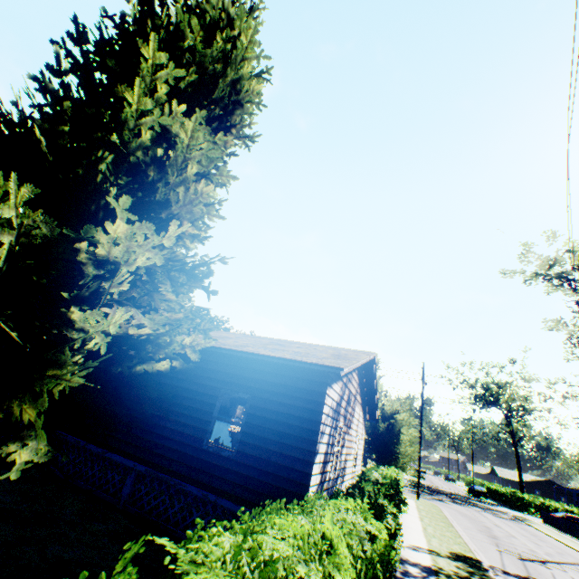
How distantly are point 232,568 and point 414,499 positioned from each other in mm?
28964

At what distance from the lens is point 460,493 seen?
46.4 meters

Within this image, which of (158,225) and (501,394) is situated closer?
(158,225)

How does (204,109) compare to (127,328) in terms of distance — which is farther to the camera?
(204,109)

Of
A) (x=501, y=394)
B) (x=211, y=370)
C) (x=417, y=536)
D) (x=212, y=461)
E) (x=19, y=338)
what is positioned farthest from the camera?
(x=501, y=394)

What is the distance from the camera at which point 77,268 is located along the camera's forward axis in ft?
26.9

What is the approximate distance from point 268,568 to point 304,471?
16.8ft

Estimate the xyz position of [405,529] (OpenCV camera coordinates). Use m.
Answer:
(5.42, 11.20, 13.50)

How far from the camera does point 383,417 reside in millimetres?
20781

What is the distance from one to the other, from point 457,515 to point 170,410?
2612 centimetres

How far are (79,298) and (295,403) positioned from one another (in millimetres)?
5528

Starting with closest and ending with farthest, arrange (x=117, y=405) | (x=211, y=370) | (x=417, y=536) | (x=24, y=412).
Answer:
(x=24, y=412)
(x=117, y=405)
(x=211, y=370)
(x=417, y=536)

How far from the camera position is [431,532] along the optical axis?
46.8ft

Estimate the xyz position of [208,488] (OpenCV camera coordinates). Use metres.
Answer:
(-2.07, 5.08, 7.41)

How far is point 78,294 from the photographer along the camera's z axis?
5.49 metres

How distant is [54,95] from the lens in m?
7.00

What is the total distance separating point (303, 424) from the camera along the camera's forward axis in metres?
7.41

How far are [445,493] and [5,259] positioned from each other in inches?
2019

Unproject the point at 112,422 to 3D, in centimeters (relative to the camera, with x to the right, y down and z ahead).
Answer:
(-483, 362, 791)

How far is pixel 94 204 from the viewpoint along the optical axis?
288 inches

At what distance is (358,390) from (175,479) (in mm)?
7963

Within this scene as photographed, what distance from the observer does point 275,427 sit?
759 centimetres

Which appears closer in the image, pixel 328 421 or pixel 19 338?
pixel 19 338
